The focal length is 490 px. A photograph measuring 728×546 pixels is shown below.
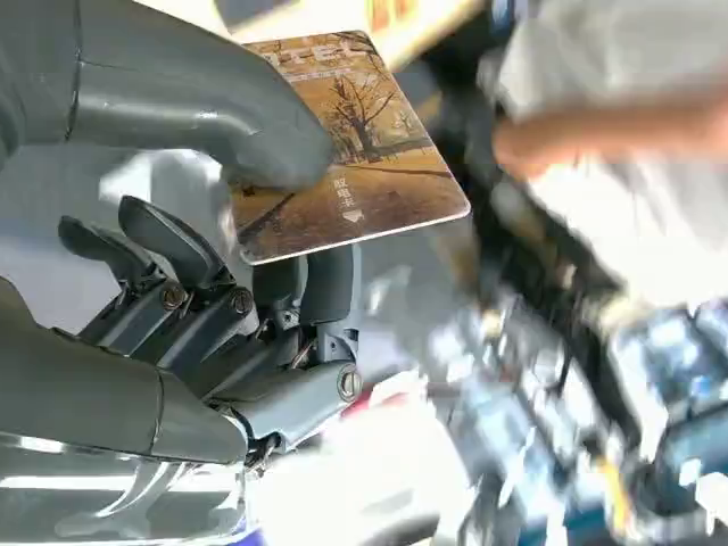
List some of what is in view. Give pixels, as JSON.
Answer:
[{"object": "card", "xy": [353, 141]}]

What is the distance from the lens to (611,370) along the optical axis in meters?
1.758

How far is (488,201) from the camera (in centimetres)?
208.8

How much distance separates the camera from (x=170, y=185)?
4.826 ft

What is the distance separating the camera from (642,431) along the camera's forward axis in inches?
66.80

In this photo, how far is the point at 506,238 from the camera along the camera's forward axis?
6.607 feet

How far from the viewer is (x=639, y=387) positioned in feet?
5.755

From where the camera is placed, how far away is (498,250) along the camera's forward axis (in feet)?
6.496
